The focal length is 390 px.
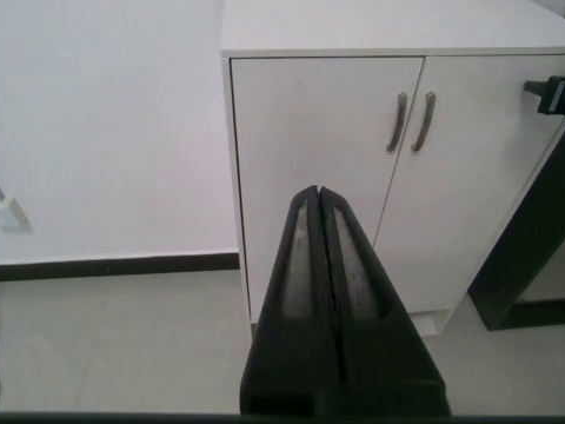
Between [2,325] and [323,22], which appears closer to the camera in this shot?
[323,22]

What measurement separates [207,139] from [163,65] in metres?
0.169

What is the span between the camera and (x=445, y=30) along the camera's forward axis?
479mm

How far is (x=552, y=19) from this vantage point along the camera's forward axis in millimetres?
531

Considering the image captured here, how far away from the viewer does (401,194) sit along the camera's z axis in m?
0.601

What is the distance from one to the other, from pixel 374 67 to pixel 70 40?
1.690ft

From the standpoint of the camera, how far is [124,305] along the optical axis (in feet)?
3.297

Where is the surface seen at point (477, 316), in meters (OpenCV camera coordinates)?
(0.519, 0.278, 1.015)

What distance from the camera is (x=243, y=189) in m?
0.550

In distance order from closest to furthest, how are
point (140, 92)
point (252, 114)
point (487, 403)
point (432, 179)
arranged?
1. point (252, 114)
2. point (432, 179)
3. point (140, 92)
4. point (487, 403)

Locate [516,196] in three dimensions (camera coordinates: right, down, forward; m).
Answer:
(0.388, -0.026, 0.633)

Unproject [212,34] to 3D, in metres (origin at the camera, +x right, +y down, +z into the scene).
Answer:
(-0.119, -0.300, 0.659)

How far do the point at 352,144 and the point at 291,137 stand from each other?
0.281 ft

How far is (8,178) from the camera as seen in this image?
0.824m

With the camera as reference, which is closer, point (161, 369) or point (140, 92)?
point (140, 92)

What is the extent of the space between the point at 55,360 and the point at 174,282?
0.325 metres

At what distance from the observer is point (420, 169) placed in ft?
1.861

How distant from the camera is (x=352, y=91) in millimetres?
466

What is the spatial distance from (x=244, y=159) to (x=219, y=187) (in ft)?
1.287

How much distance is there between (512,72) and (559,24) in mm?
127

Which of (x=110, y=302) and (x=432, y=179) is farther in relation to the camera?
(x=110, y=302)

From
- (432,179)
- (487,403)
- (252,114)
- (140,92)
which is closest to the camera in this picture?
(252,114)

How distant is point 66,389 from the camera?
2.827ft
